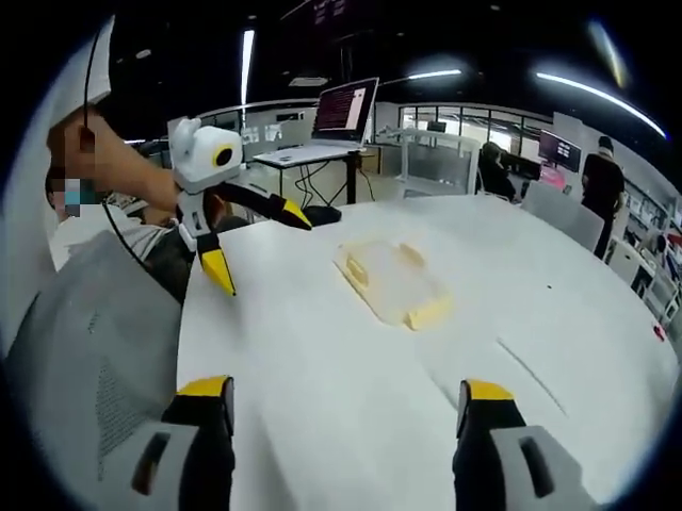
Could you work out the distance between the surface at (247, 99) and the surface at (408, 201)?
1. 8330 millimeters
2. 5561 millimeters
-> 2. 5561 millimeters
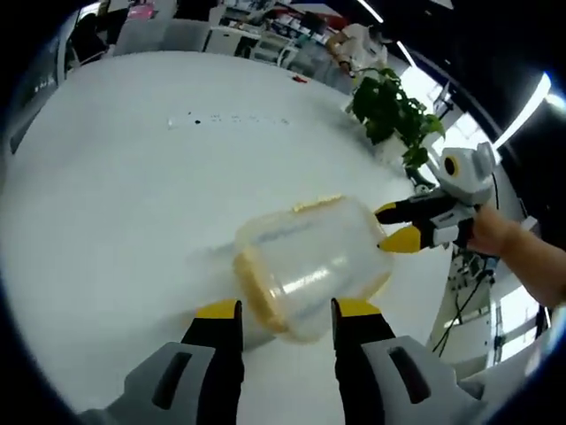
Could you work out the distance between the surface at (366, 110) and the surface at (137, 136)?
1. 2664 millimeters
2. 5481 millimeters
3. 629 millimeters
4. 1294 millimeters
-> 3. 629 millimeters
